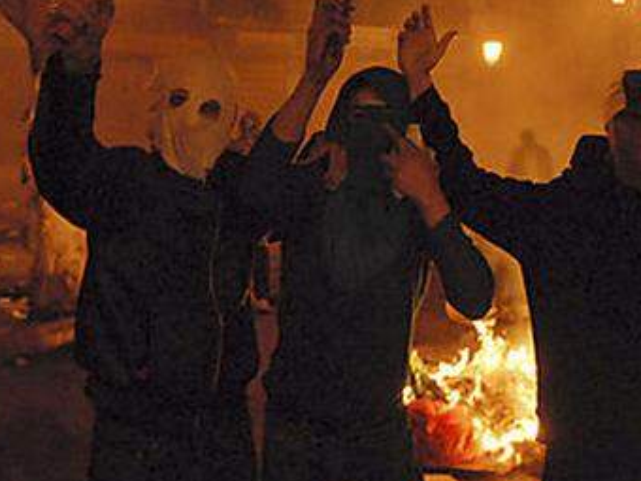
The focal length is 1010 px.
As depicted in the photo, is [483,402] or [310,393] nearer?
[310,393]

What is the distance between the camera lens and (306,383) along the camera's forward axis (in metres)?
3.52

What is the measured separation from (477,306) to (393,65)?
32902 mm

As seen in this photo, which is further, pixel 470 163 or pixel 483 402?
pixel 483 402

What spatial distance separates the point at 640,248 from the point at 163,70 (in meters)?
1.73

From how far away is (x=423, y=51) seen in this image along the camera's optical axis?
3.55m

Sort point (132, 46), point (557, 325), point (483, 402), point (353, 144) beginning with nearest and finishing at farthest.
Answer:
point (557, 325) < point (353, 144) < point (483, 402) < point (132, 46)

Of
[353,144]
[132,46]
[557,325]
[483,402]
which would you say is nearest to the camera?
[557,325]

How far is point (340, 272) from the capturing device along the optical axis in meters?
3.53

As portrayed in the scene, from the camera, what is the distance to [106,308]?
338cm

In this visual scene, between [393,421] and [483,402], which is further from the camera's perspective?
[483,402]

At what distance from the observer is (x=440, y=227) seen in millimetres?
3167

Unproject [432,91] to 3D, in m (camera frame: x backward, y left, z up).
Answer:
(-3.61, -0.40, 0.54)

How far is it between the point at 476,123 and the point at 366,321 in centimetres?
3422

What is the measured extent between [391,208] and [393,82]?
0.48 metres

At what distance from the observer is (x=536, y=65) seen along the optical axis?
125 ft

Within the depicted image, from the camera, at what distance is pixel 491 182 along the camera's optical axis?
3.34 meters

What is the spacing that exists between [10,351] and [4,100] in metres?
26.6

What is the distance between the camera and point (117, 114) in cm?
3537

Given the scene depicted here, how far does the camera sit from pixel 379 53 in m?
35.4

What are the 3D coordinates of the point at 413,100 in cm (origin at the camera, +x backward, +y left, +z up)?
(-358, -33, 50)

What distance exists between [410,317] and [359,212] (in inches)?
17.1

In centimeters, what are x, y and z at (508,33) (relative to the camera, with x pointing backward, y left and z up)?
(-3866, -726, 803)
